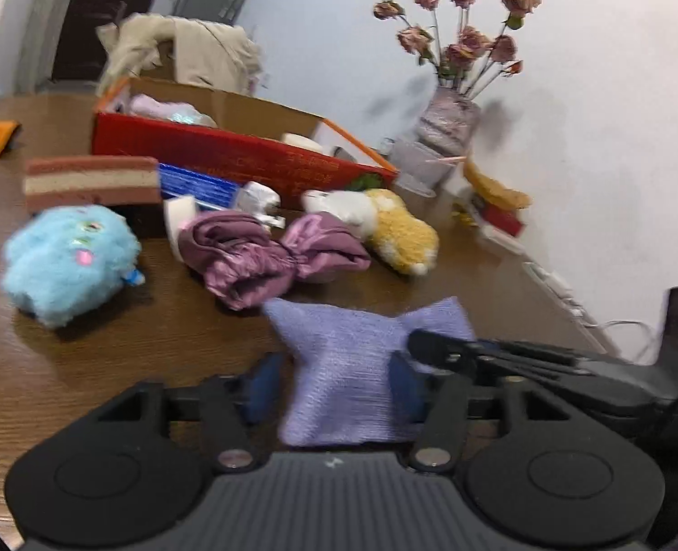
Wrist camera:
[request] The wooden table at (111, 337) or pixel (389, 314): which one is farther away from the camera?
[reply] Pixel (389, 314).
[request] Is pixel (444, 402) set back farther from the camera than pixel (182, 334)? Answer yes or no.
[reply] No
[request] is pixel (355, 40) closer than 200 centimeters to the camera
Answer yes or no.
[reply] Yes
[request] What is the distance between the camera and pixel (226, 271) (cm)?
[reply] It's roughly 18.4 centimeters from the lens.
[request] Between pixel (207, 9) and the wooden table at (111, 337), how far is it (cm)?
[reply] approx 311.0 centimeters
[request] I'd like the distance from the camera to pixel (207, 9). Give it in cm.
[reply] Somewhere near 202.7 centimeters.
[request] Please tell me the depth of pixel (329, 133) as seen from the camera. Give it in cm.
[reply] The depth is 49.9 centimeters.
